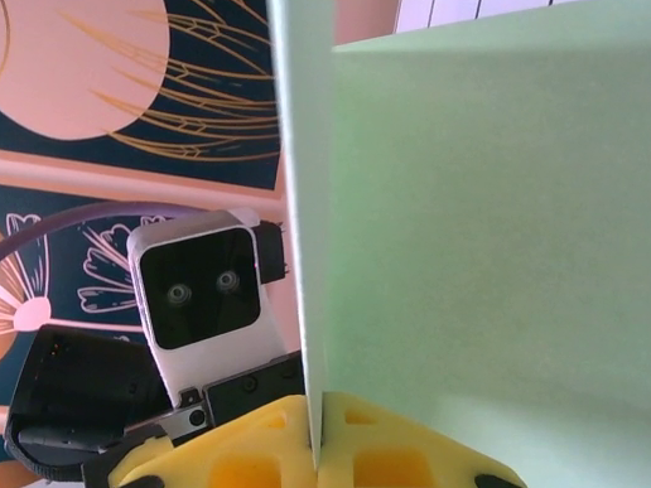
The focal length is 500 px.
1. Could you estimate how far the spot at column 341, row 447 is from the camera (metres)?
Estimated at 0.071 metres.
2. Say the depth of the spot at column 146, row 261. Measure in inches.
6.6 inches, roughly.
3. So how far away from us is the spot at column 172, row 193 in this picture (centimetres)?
The camera is 65.7 centimetres from the spot at column 172, row 193.
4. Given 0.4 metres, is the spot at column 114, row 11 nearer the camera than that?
no
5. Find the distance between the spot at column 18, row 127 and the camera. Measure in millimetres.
Estimated at 600 millimetres.
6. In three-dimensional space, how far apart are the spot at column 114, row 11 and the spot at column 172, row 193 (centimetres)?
Roughly 23.3 centimetres.
